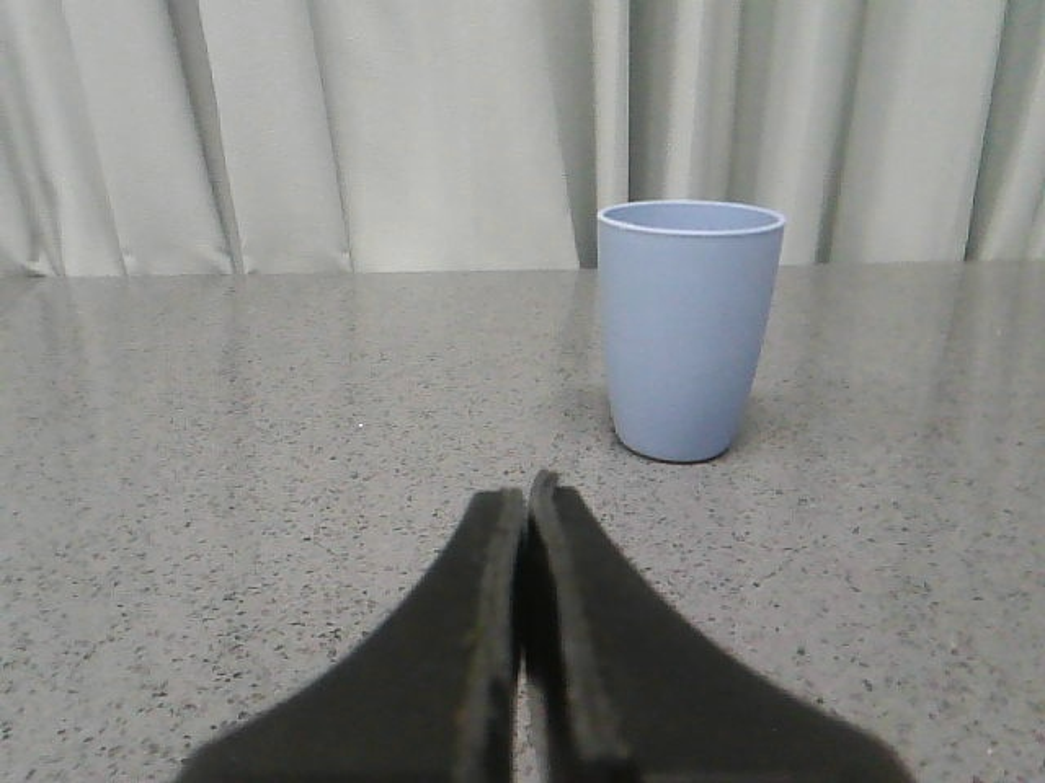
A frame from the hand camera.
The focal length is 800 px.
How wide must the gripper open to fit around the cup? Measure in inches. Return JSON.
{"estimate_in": 2.7}
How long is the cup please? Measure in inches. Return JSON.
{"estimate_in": 4.8}
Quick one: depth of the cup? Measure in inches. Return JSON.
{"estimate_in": 12.3}
